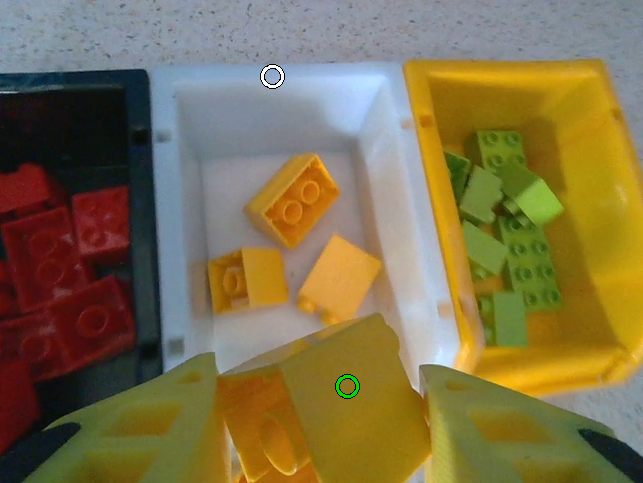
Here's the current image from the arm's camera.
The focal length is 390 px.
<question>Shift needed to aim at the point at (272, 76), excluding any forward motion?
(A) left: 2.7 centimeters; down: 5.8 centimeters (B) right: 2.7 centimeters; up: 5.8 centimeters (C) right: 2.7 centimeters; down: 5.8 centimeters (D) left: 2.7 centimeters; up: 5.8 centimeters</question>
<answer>D</answer>
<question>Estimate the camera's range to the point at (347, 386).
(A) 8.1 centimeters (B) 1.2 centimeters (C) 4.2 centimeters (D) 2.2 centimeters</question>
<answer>A</answer>
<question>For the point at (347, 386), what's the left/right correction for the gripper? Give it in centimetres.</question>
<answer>Right: 0.4 centimeters.</answer>
